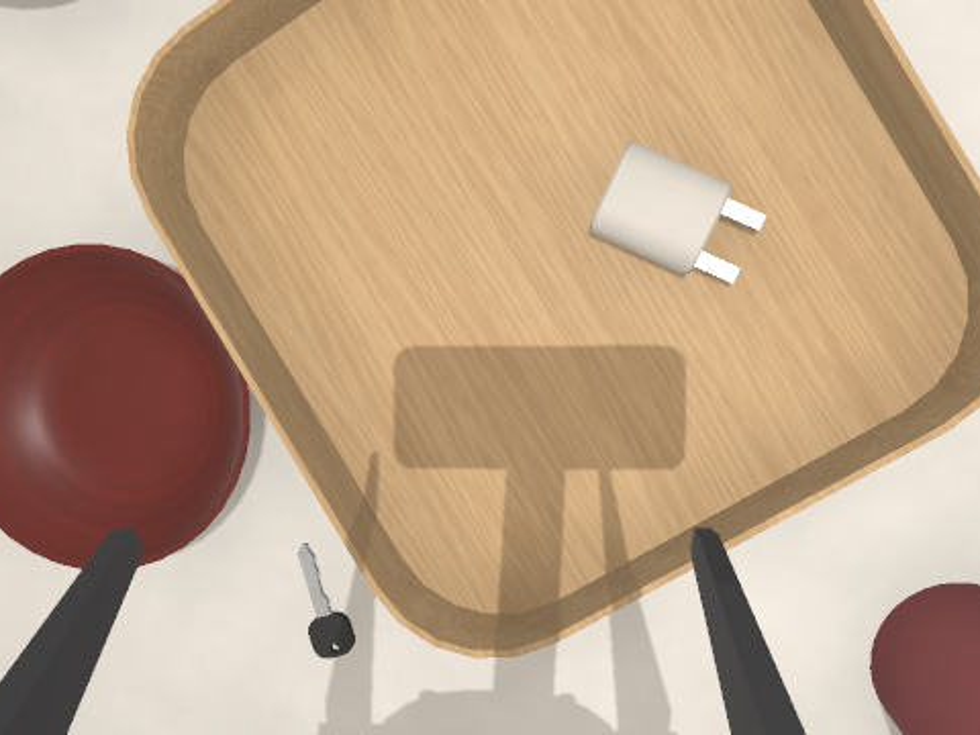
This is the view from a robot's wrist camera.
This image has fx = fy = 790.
tool tip to the tray at <537, 341>, distance please
Give it in m. Leave out the unit. -> 0.237
Is the gripper to the left of the plug at <668, 211> in the image? -> yes
Tell me whether the key at <325, 619> is left or right of the end effector. -> left
